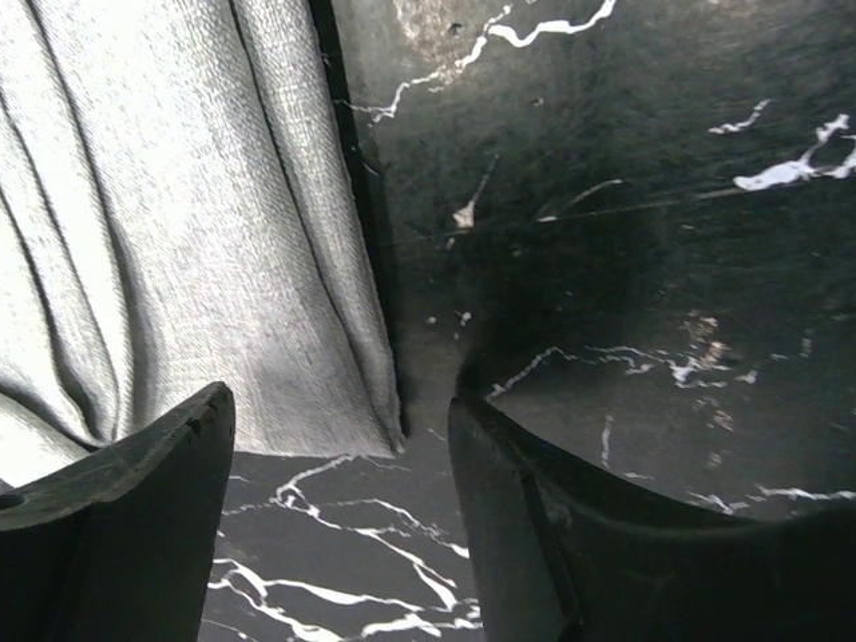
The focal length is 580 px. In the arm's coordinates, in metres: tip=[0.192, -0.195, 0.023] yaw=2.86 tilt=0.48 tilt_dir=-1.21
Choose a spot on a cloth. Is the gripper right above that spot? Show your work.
Cloth: pixel (68, 153)
Where the gripper would land: (341, 389)
Offset right in the picture ≈ -0.071 m
Offset up in the picture ≈ 0.056 m
Picture right, in the arm's axes = (cos(yaw), sin(yaw)) = (cos(2.86), sin(2.86)) = (-0.961, 0.278)
Picture up, in the arm's axes = (-sin(yaw), cos(yaw)) = (-0.278, -0.961)
Move = offset right × picture right + offset up × picture up = -0.071 × (-0.961, 0.278) + 0.056 × (-0.278, -0.961) = (0.053, -0.074) m
Goal = tip + move = (0.192, -0.195) + (0.053, -0.074) = (0.245, -0.269) m
Length of the move = √(0.053² + (-0.074)²) = 0.091 m
Lined up (within 0.02 m)? 0.091 ≥ 0.02, so no
